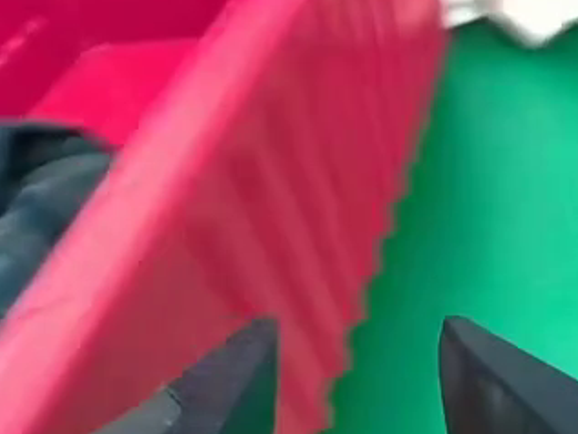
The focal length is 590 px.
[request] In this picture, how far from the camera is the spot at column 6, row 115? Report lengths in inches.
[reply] 20.1 inches
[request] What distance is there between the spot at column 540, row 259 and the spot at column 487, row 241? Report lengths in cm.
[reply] 3.4 centimetres
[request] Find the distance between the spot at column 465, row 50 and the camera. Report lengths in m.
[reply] 0.514 metres
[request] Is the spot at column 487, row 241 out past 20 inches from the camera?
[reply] no
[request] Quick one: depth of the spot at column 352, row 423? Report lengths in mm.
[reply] 319 millimetres
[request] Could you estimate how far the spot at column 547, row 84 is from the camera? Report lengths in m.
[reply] 0.454 metres
